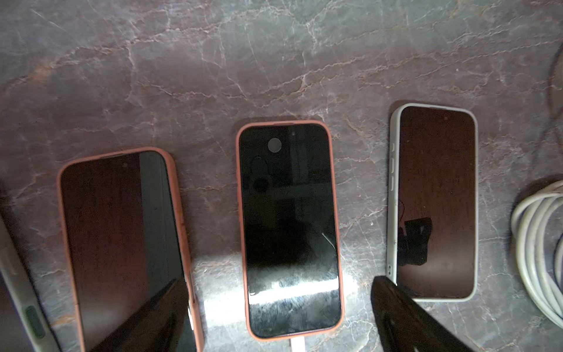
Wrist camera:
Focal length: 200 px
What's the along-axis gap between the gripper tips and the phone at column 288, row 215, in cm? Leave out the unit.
5.9
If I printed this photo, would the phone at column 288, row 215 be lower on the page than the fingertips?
no
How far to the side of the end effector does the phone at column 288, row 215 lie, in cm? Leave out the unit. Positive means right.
+0.7
